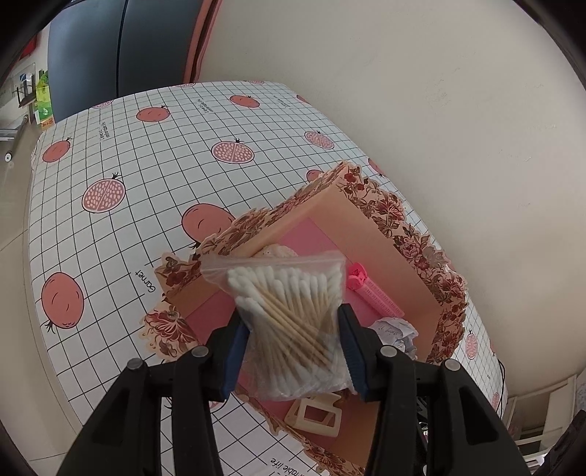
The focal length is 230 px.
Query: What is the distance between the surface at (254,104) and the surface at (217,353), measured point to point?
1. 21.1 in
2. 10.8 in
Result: 1
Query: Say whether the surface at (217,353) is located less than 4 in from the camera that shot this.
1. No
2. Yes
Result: 2
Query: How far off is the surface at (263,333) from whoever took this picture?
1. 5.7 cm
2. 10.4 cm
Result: 2
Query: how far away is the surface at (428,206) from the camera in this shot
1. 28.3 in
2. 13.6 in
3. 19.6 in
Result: 3
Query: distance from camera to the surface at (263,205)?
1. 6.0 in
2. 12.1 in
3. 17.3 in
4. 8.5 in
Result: 2
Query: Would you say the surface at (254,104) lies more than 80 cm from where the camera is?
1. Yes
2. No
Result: 2
